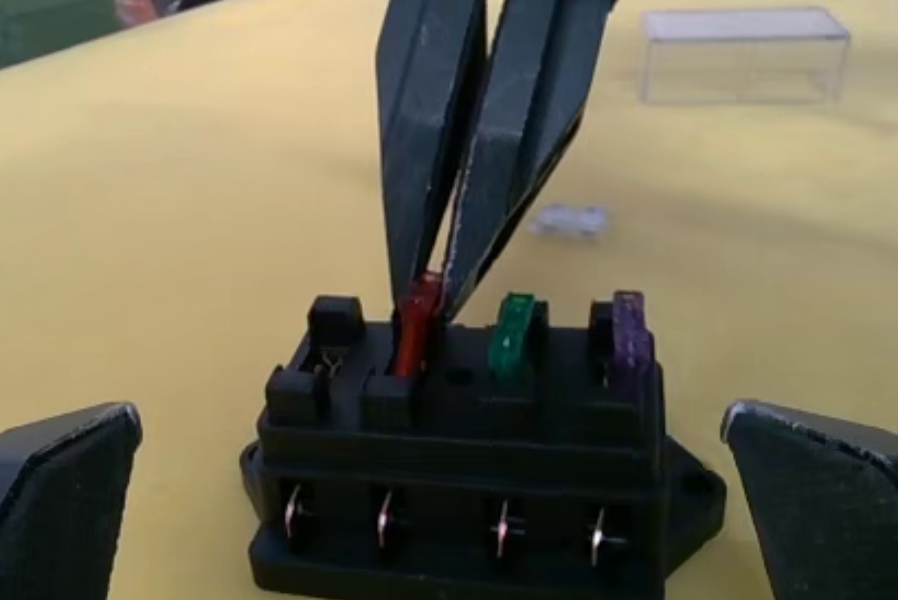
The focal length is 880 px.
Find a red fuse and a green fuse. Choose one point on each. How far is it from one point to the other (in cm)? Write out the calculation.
Red fuse: at (422, 304), depth ~ 14.4 cm
Green fuse: at (514, 315), depth ~ 14.1 cm
Gap in the image plane ~ 1.5 cm
Depth gap = 14.4 - 14.1 = 0.3 cm
Distance = sqrt(gap in the image plane**2 + depth gap**2) = sqrt(1.5**2 + 0.3**2) = 1.5 cm
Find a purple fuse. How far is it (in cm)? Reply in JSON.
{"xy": [631, 354], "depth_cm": 13.5}
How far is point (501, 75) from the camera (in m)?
0.135
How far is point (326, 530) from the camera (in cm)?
14.7
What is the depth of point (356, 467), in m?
0.143
